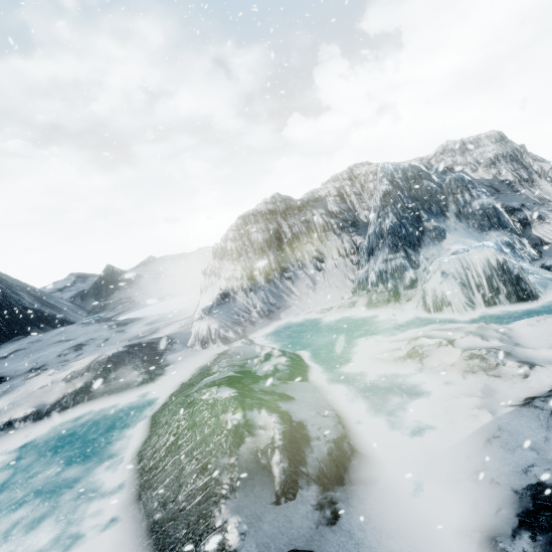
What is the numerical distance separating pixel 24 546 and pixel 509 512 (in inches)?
281

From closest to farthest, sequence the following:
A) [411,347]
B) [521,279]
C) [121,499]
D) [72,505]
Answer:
[121,499] → [72,505] → [411,347] → [521,279]

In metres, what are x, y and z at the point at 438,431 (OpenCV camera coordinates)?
(2.62, 2.50, 5.04)

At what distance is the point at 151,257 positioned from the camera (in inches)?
2787

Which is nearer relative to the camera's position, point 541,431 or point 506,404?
point 541,431

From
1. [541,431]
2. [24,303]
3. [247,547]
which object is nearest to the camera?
[247,547]

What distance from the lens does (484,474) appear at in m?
4.04

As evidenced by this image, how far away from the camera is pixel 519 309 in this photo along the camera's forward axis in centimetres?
858

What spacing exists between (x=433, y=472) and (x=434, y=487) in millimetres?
211

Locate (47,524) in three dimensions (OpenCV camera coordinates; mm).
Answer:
(-3951, 4316, 5539)

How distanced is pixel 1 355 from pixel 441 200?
2490 centimetres

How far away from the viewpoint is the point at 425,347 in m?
7.23

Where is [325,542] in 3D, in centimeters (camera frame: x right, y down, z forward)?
(57, 303, 357)

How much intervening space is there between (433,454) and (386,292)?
7.47 metres

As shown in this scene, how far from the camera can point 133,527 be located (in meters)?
4.70

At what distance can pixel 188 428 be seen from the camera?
5.78 metres

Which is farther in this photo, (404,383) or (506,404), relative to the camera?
(404,383)

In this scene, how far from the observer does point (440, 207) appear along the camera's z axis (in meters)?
14.5

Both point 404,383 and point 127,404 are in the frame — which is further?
point 127,404

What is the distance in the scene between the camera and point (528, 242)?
40.0ft

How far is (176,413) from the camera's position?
20.9ft

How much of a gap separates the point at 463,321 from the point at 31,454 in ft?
38.5

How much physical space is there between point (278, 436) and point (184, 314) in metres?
15.4
